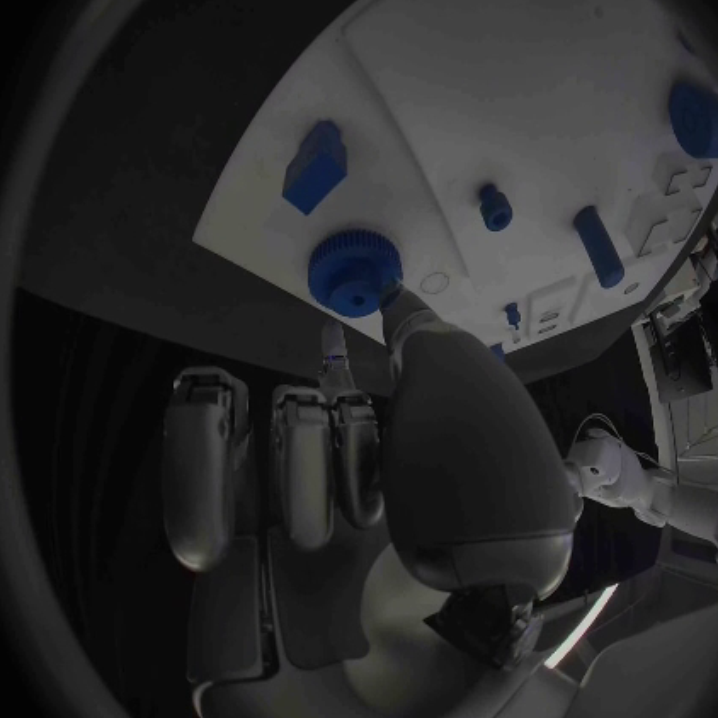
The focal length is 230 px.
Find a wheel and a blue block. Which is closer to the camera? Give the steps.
Wheel: at (353, 271), depth: about 12.2 cm
Blue block: at (313, 165), depth: about 6.0 cm
Comparison: 6.0 < 12.2
Answer: blue block
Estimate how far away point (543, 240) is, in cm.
11.3
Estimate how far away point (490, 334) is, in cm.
27.0
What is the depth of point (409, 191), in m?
0.099
